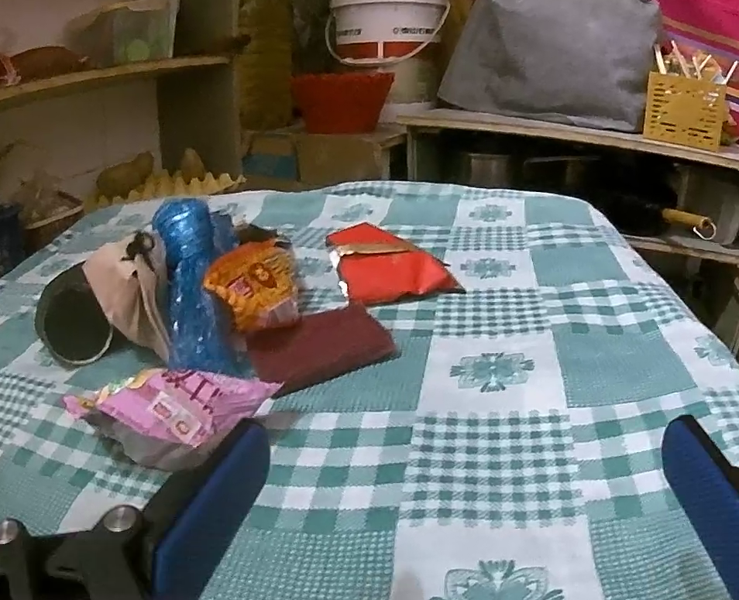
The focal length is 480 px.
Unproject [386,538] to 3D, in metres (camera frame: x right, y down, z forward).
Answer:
(0.003, 0.096, 0.177)

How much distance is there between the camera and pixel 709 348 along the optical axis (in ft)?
0.834

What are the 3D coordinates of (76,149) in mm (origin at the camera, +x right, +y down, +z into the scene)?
(-649, -304, 850)

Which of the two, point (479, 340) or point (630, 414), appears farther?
point (479, 340)

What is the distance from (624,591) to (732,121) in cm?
107.2

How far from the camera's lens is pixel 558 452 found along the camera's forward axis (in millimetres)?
210

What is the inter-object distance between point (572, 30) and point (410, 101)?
0.447 meters

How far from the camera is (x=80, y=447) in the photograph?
227 millimetres

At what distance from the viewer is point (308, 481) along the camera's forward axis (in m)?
0.210

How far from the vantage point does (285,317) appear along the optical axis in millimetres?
299

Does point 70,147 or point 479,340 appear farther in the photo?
point 70,147

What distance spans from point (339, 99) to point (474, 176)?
0.336 meters

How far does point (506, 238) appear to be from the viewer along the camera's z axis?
47.1 cm

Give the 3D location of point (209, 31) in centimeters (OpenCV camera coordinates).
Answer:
(-37.0, -55.9, 86.8)

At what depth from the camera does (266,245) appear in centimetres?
34.1

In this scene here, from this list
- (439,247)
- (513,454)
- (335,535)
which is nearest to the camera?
(335,535)

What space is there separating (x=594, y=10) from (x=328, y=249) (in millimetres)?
743

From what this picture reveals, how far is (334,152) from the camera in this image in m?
0.887

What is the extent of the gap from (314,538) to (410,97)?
110.0 cm

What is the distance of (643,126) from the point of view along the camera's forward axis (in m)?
0.781

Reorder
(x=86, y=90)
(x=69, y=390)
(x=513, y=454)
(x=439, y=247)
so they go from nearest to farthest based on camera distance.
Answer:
(x=513, y=454) < (x=69, y=390) < (x=439, y=247) < (x=86, y=90)

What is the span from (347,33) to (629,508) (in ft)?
3.835

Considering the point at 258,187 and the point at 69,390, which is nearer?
the point at 69,390
